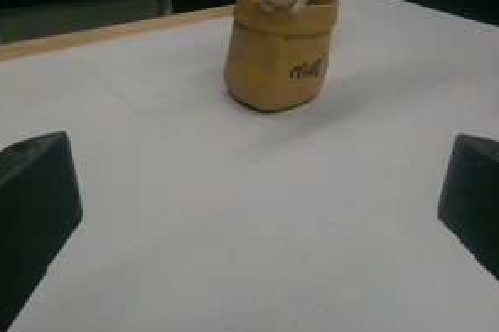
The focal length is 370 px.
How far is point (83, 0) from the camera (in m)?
1.57
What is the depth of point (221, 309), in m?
0.15
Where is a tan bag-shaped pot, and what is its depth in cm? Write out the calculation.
Pixel: (279, 46)
Edge pixels: (268, 112), (286, 9)
Size in the image = √((286 − 268)² + (112 − 9)²) = 105 px
Real size ≈ 7.4 cm
Distance from the camera = focal length × real size / size in the image = 370 × 7.4 / 105 = 26.1 cm
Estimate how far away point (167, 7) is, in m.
1.79
